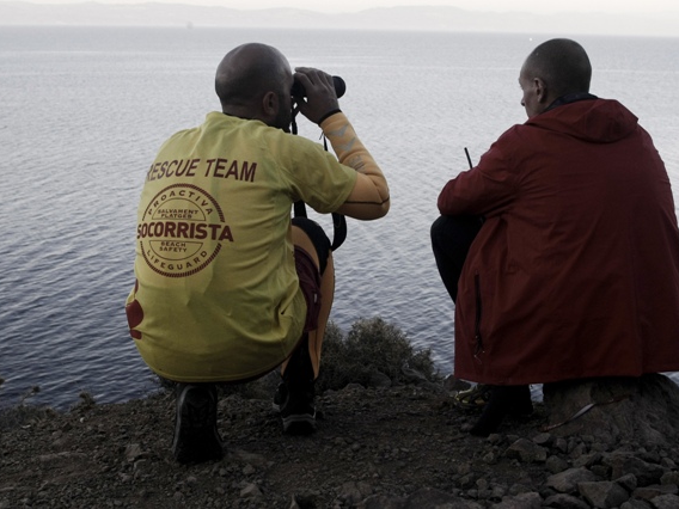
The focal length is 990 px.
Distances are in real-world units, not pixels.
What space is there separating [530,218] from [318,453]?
1.52 m

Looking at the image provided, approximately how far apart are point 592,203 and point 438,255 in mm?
923

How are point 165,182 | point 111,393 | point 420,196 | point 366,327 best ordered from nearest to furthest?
point 165,182
point 366,327
point 111,393
point 420,196

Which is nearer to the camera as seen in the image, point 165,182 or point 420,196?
point 165,182

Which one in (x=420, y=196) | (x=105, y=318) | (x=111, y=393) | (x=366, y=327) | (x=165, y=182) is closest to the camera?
(x=165, y=182)

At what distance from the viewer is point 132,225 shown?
97.9 feet

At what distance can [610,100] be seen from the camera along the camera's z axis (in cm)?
466

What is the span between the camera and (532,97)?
4897mm

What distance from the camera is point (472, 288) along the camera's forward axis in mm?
4913

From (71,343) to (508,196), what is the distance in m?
16.8

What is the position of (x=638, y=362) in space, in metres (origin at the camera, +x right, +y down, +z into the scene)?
(1.42, 0.51, 4.73)

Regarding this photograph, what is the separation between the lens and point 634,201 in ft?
15.3

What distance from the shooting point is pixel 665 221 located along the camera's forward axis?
4769mm

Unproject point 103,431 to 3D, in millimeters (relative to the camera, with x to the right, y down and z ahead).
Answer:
(-1310, 985, 5428)

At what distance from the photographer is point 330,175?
4.38m

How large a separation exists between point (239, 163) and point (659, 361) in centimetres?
223

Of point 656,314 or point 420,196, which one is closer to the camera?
point 656,314

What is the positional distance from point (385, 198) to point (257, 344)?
3.02ft

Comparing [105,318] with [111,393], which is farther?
[105,318]

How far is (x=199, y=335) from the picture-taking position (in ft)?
13.9

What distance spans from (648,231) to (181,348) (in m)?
2.26

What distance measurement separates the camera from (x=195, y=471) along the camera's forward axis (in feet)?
14.9

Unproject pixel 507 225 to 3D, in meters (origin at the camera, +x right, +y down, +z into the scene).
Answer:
(0.81, -0.14, 4.82)
